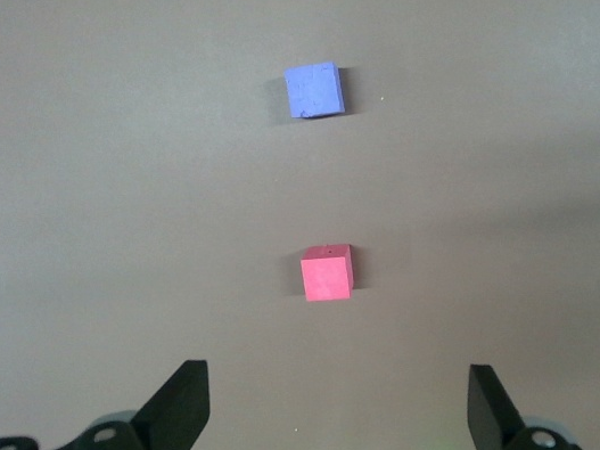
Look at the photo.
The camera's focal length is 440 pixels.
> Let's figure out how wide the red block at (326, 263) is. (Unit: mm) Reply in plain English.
The span of the red block at (326, 263) from edge to edge is 64 mm.
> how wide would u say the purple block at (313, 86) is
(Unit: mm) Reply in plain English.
A gripper closing on the purple block at (313, 86) needs an opening of about 64 mm.
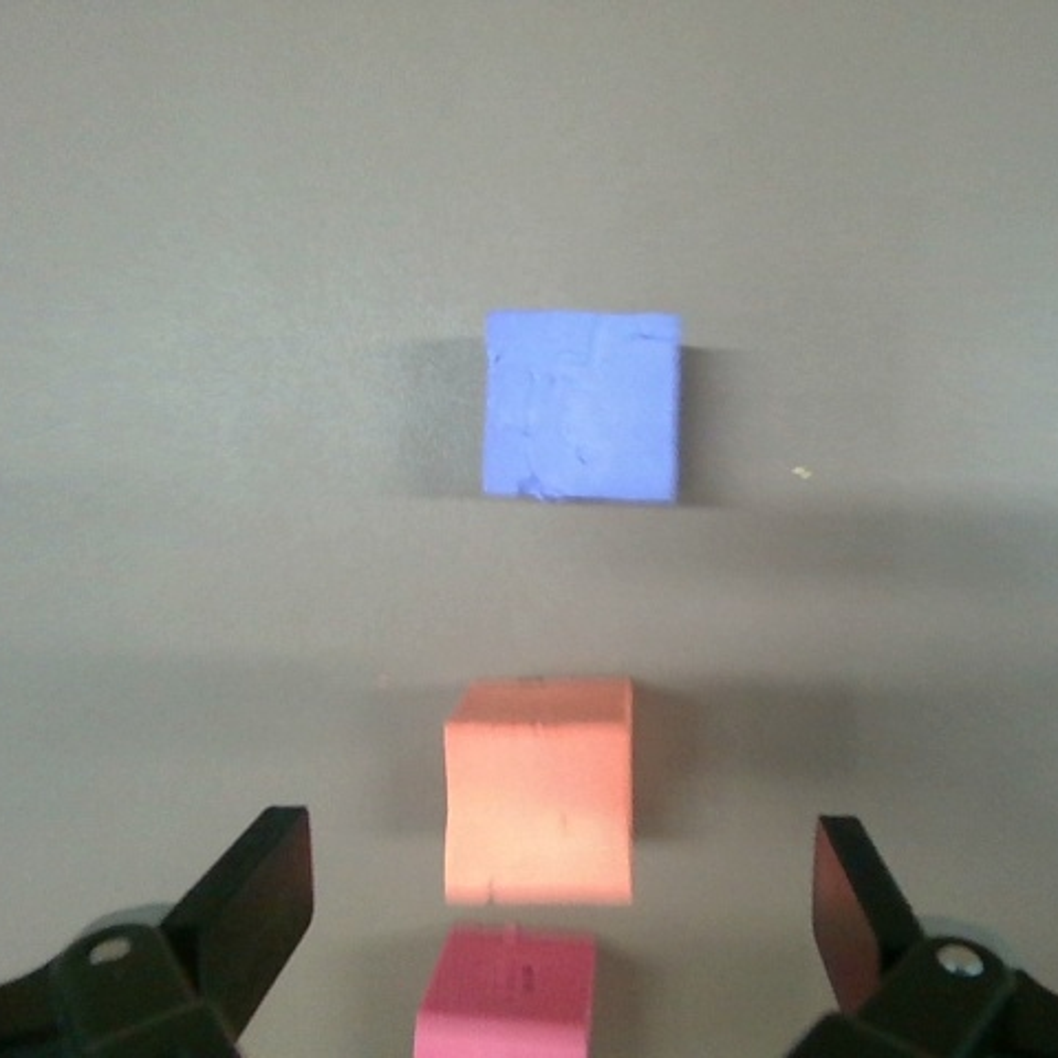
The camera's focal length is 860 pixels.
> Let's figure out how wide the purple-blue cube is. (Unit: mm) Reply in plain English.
The span of the purple-blue cube from edge to edge is 61 mm.
